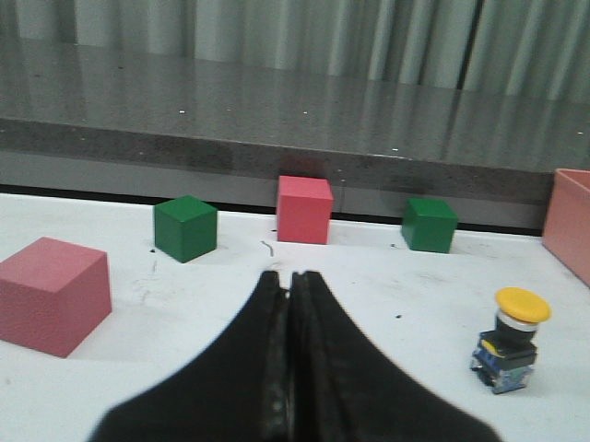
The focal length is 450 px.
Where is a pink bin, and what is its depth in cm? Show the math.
Location: (566, 234)
Edge pixels: (566, 169), (566, 265)
Size in pixels = 265 - 169 = 96 px
True size ≈ 12.1 cm
Depth = focal length × true size / size in pixels = 450 × 12.1 / 96 = 56.7 cm
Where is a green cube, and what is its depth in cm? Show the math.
Location: (185, 221)
Edge pixels: (184, 196), (187, 261)
Size in pixels = √((187 - 184)² + (261 - 196)²) = 65 px
True size ≈ 7.0 cm
Depth = focal length × true size / size in pixels = 450 × 7.0 / 65 = 48.5 cm
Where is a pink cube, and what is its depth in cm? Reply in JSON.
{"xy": [53, 283], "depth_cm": 31.6}
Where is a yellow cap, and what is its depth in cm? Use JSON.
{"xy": [521, 304], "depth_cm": 33.6}
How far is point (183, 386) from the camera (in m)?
0.062
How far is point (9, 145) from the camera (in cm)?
53.8
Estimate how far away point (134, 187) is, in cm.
57.1
